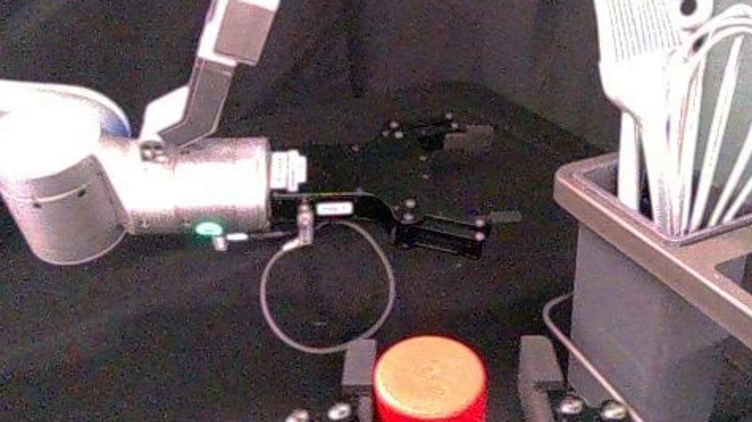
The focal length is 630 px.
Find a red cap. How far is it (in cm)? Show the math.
Pixel: (427, 378)
Edge pixels: (378, 407), (484, 407)
Apparent size = 484 − 378 = 106 px
Physical size ≈ 2.3 cm
Depth = focal length × physical size ÷ apparent size = 630 × 2.3 ÷ 106 = 13.7 cm
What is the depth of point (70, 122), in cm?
34.3
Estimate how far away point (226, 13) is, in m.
0.274
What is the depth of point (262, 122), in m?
0.800
